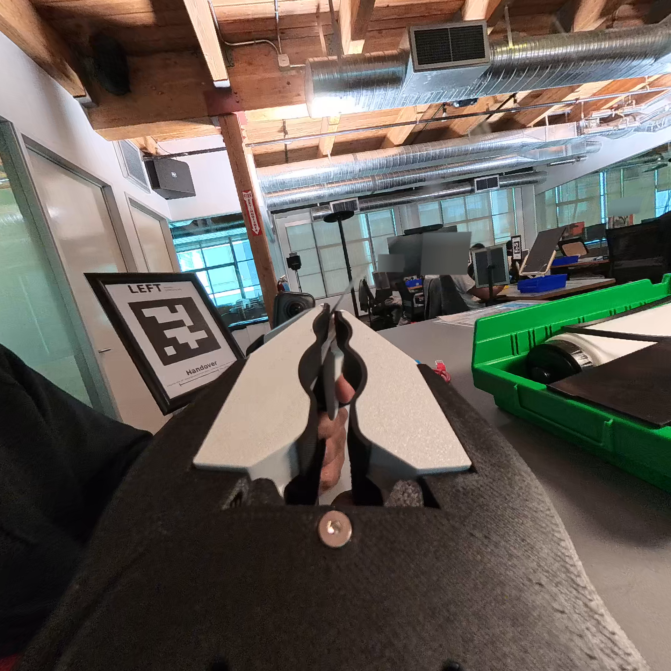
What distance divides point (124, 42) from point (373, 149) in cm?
359.7

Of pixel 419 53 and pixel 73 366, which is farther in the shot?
pixel 419 53

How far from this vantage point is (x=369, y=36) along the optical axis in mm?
2796

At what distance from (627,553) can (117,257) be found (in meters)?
3.53

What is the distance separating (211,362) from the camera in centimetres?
65.4

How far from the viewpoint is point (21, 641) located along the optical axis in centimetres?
17.4

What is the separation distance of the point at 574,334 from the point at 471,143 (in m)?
5.71

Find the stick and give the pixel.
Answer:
(348, 290)

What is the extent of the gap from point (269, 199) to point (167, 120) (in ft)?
7.52

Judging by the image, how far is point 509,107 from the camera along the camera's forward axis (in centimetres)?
416.2

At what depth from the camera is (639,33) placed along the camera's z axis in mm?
2603

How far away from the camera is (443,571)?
0.152ft

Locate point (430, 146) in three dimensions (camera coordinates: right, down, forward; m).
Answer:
(1.537, -3.054, 4.543)

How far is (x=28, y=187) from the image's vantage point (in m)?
1.82

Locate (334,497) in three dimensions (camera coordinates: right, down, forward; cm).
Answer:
(-0.1, 13.4, 23.4)

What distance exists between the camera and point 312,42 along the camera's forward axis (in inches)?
107.48

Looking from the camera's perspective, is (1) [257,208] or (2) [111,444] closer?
(2) [111,444]

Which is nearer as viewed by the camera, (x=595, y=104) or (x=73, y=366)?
(x=73, y=366)
